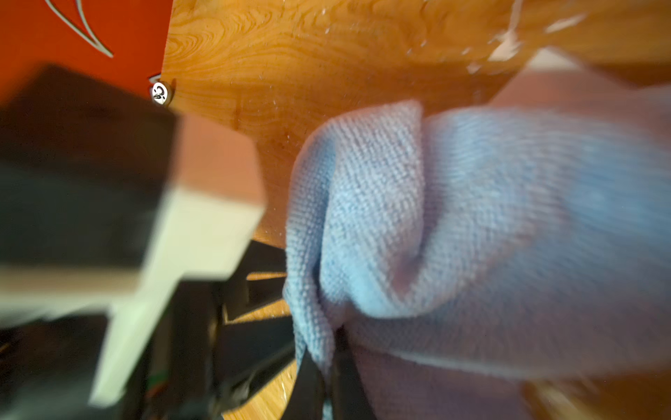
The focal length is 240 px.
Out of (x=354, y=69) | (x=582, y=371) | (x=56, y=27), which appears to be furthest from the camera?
(x=56, y=27)

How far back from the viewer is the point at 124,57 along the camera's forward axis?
0.448 metres

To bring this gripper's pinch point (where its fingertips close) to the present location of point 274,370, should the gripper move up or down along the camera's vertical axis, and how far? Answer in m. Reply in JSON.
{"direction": "down", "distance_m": 0.028}

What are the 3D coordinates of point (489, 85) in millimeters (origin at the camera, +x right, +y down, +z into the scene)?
(82, -56, 119)

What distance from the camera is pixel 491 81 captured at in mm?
119

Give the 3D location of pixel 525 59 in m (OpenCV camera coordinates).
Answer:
(0.094, -0.064, 0.111)

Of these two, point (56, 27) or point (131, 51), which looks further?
point (131, 51)

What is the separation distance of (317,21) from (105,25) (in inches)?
18.58

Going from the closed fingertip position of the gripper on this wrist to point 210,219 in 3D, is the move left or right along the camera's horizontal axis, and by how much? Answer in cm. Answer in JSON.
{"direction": "left", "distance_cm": 3.0}

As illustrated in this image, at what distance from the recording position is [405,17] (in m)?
0.150

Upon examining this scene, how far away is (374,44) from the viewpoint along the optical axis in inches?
6.41

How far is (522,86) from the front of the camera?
0.110 meters

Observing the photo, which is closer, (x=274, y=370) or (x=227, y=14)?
(x=274, y=370)

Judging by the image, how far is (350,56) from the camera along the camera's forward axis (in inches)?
6.91

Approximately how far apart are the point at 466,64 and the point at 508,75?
2.2 cm

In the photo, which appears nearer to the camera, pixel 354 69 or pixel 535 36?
pixel 535 36

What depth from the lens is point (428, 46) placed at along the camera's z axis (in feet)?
0.458

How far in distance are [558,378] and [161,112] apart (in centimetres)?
16.9

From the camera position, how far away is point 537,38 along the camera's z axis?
10.9 centimetres

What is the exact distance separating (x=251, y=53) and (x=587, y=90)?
0.914ft

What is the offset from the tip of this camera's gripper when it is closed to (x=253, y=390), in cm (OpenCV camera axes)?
(-3.8, 3.6, 2.2)

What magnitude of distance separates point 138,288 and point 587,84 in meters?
0.174

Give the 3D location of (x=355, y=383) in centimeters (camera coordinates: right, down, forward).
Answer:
(0.8, 4.6, 6.5)

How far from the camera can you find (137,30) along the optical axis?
445mm

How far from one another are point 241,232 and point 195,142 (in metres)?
0.026

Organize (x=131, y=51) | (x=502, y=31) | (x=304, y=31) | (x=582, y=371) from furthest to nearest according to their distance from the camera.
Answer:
(x=131, y=51) > (x=304, y=31) > (x=502, y=31) > (x=582, y=371)

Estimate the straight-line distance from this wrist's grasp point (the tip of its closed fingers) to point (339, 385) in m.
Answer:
0.029
